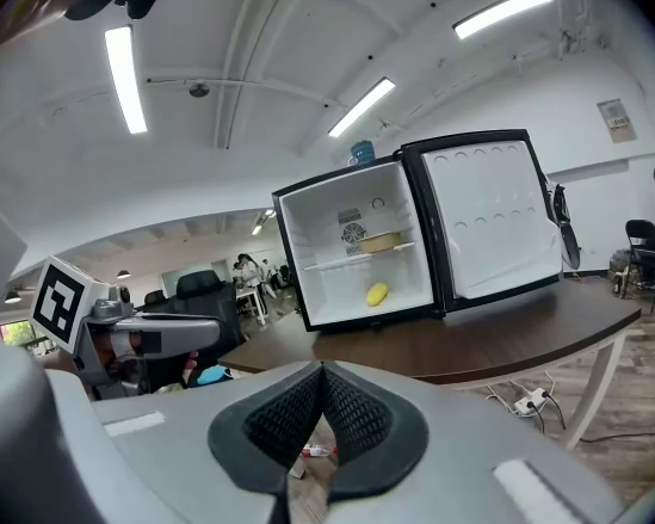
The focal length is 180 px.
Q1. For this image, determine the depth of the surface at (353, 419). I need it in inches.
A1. 2.9 in

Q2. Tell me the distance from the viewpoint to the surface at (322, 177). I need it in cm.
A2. 51.7 cm

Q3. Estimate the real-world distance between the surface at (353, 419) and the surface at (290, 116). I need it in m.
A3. 3.627 m

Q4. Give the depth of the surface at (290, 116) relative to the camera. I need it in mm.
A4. 2563 mm

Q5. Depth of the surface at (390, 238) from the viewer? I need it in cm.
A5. 51.6 cm

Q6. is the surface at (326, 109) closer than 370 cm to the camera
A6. yes

